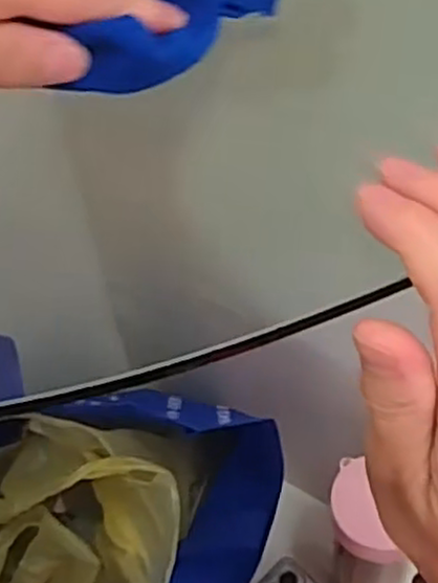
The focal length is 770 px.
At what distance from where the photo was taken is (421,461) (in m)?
0.214

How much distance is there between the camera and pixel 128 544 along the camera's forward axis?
0.555 metres

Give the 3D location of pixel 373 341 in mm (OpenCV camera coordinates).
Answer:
(40, 13, 196)

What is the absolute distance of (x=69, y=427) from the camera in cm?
57.1

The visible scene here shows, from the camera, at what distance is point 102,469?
1.840ft

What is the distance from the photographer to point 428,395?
0.205 m

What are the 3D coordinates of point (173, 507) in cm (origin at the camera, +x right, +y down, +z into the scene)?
(-3.0, 14.6, 52.4)

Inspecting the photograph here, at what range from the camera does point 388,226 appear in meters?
0.204

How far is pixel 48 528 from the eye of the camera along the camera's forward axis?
614 millimetres

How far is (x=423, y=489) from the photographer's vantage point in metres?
0.215

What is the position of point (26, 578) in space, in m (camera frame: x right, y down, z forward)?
(-0.157, 0.238, 0.649)

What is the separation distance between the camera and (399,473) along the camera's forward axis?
8.58 inches
